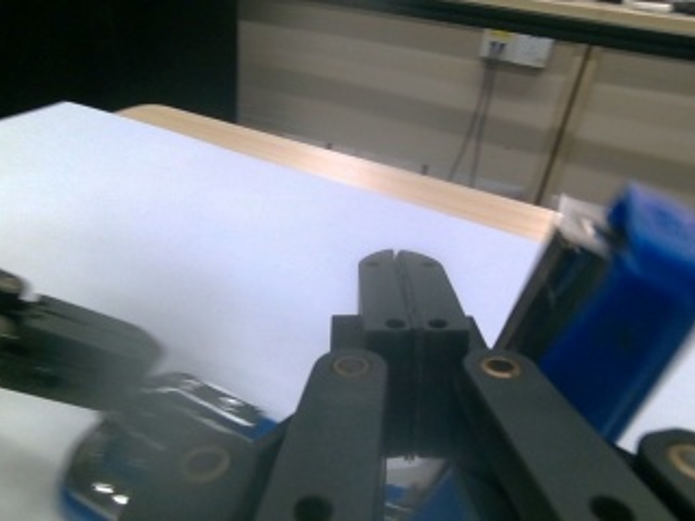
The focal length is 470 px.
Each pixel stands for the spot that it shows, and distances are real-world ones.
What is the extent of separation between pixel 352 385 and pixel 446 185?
0.385 metres

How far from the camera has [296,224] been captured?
0.311 metres

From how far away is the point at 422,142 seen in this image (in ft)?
4.675

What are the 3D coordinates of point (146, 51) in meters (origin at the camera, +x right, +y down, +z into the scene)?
(-0.393, -0.411, 0.924)

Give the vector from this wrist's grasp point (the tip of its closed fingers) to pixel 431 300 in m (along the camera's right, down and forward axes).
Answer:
(0.005, 0.001, -0.029)

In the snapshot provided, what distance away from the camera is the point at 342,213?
0.326 meters

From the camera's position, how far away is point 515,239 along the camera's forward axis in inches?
12.41

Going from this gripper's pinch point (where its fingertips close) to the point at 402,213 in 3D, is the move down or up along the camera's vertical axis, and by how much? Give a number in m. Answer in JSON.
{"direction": "up", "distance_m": 0.039}

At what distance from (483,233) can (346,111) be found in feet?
4.049

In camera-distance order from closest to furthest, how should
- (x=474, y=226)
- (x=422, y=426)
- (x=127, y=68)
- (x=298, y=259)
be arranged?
(x=422, y=426) → (x=298, y=259) → (x=474, y=226) → (x=127, y=68)

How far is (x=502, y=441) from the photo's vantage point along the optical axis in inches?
2.15

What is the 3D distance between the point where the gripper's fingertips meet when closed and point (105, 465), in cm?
10.9

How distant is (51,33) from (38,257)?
68.1 cm

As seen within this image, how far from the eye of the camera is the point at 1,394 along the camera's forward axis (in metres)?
0.186

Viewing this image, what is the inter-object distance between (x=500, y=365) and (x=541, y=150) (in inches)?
55.33

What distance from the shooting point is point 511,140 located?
4.396 feet

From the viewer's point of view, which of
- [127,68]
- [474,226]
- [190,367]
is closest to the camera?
[190,367]

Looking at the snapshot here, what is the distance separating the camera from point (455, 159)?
1420 mm

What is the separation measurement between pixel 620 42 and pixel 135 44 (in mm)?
1073

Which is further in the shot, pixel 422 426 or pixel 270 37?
pixel 270 37

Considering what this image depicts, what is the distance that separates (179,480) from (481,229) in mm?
297

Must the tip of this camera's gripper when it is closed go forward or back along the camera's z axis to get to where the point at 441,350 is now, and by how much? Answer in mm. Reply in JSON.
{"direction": "back", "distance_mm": 36}

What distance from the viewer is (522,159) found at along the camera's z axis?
4.459 feet

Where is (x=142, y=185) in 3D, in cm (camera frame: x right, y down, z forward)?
(-14.7, -5.4, 34.0)

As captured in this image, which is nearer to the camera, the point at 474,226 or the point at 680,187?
the point at 474,226

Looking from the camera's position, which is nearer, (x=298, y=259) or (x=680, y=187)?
(x=298, y=259)

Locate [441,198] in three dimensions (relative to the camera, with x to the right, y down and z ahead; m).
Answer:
(0.081, -0.053, 0.405)
